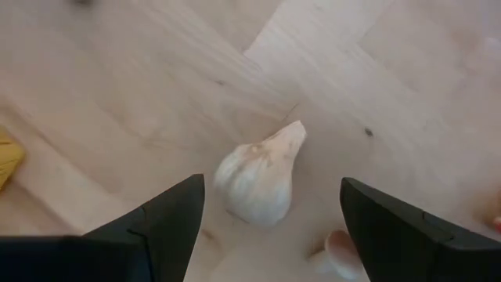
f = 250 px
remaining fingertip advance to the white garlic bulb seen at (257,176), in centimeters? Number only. 2.6
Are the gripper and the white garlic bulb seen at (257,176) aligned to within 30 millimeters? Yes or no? yes
